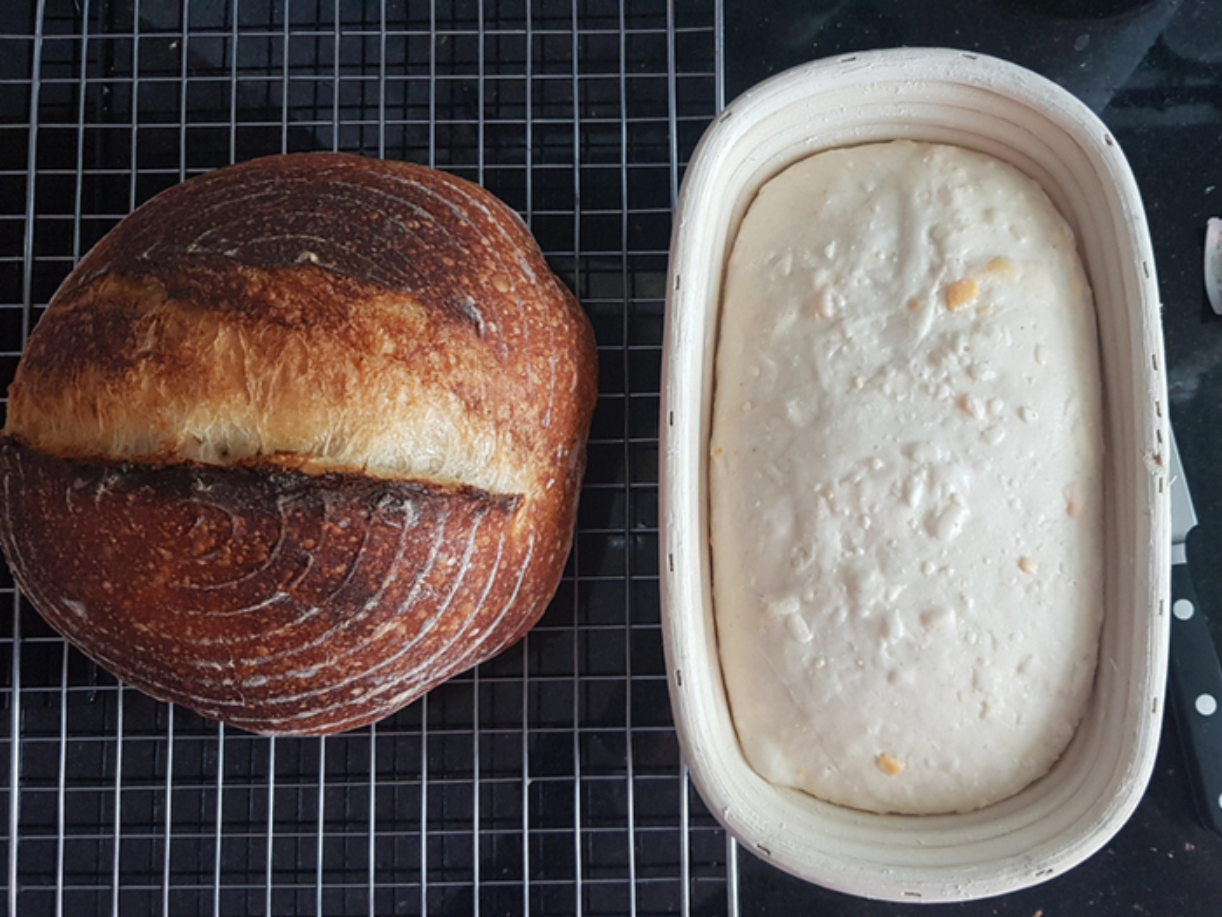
The distance separating pixel (131, 641) and the banneton basket @ (1128, 427) is roughly 32.1 cm.
Of the banneton basket @ (1128, 427) and pixel (440, 710), the camera is farther from pixel (440, 710).
The estimated depth of pixel (131, 641) from the camera is 38.7 cm.
Measured in 3D, the distance from pixel (906, 517) to pixel (325, 664) is 18.8 cm.
The distance between the camera and pixel (906, 517) comes out to 38.4 cm.
Looking through the camera, pixel (325, 664) is about 38.8 cm away.
